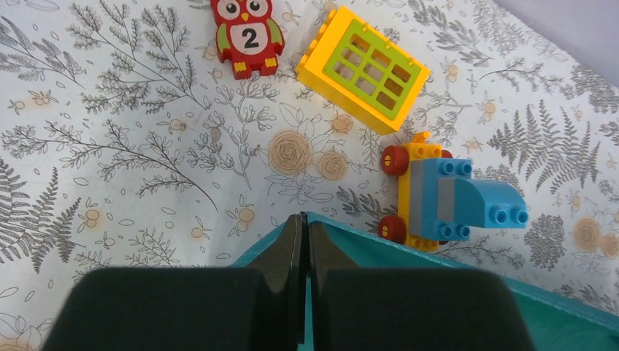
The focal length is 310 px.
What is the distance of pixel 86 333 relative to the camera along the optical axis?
0.030 meters

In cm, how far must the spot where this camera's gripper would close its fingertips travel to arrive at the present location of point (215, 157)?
14.1

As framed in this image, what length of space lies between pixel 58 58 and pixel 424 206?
11.97 inches

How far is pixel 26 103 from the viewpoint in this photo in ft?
0.753

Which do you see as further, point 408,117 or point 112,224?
point 408,117

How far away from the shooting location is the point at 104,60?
9.53 inches

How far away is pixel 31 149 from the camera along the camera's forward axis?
230mm

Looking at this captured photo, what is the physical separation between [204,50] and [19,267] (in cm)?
21.5

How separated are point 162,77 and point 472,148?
0.984ft

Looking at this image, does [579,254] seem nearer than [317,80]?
No

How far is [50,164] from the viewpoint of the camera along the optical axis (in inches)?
9.16

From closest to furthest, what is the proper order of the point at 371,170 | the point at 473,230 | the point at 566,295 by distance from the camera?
1. the point at 371,170
2. the point at 473,230
3. the point at 566,295

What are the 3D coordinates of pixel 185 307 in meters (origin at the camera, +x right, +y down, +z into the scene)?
(-0.013, 0.013, 0.031)

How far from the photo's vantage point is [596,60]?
353mm

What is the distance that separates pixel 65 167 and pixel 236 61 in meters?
0.153

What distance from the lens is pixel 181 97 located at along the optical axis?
0.837 ft

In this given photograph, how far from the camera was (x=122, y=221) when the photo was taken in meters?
0.244

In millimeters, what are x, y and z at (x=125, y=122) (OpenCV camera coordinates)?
(-146, -44, 245)

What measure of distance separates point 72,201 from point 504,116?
40.8 centimetres

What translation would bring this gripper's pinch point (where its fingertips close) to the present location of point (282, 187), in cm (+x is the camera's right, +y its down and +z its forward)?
(-2.2, -1.1, 12.5)

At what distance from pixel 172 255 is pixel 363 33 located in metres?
0.239

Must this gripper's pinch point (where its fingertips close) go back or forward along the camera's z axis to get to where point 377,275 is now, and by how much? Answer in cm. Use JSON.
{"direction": "back", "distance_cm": 11.5}

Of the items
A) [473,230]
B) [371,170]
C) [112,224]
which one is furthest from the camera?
[473,230]

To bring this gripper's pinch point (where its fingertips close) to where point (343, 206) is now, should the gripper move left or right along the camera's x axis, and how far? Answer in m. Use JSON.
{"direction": "right", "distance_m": 0.032}

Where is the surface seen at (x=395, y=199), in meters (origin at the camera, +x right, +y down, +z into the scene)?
(0.081, 0.019, 0.300)

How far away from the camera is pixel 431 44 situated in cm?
31.2

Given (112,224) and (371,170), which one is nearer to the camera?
(112,224)
